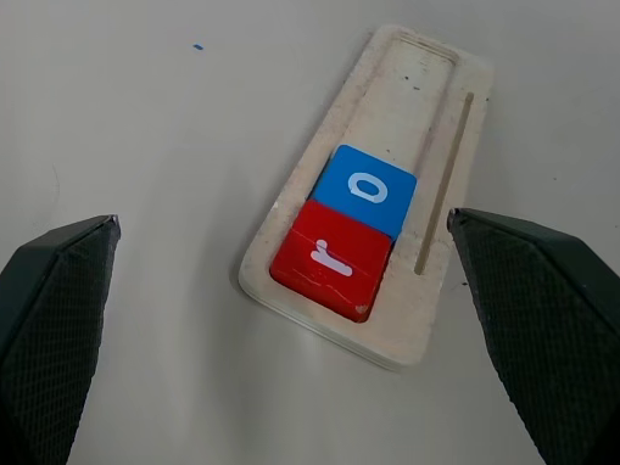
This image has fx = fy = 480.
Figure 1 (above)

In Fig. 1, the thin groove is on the right.
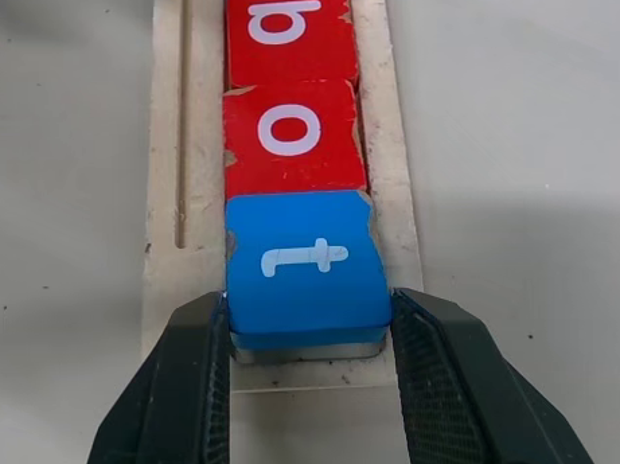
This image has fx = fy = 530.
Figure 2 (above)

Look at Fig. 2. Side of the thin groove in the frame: left.
